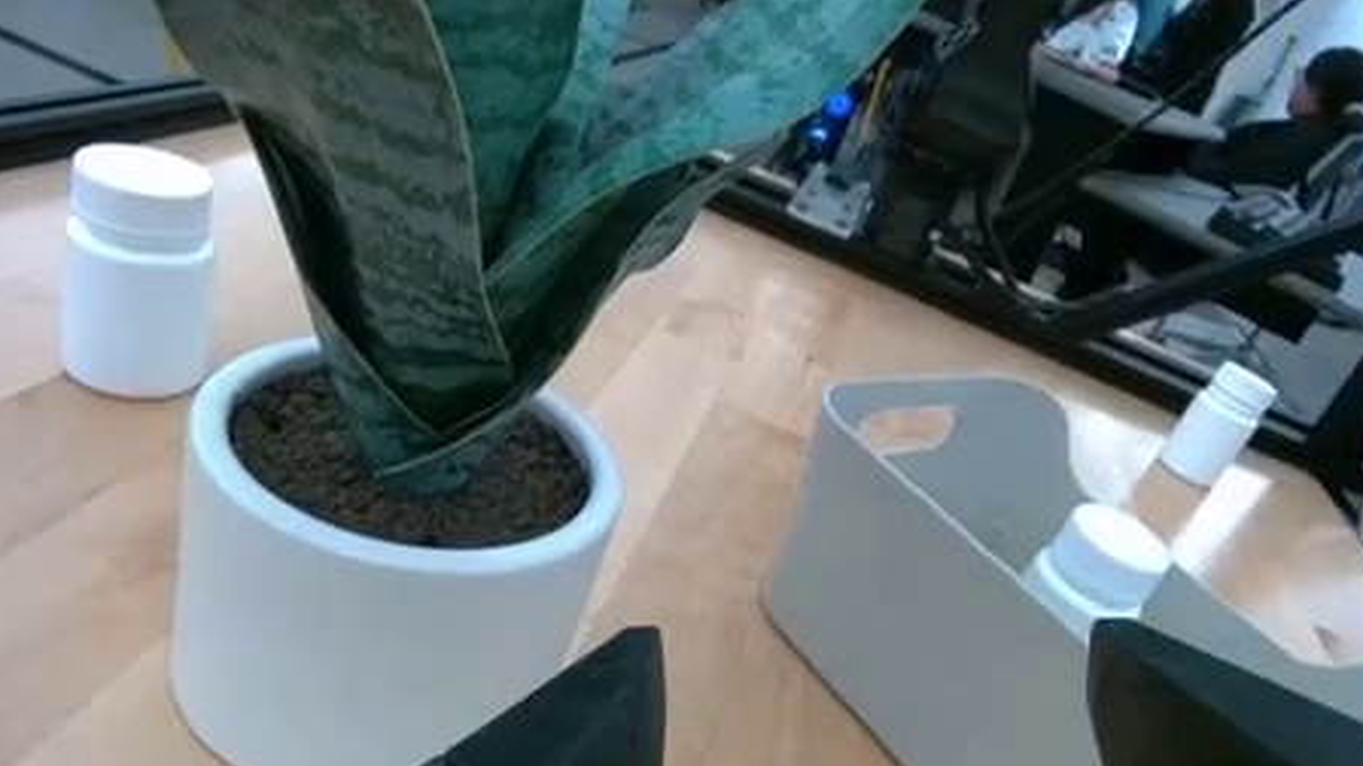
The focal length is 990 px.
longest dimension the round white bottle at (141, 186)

It's 7.7 centimetres long.

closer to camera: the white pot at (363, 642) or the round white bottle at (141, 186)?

The white pot.

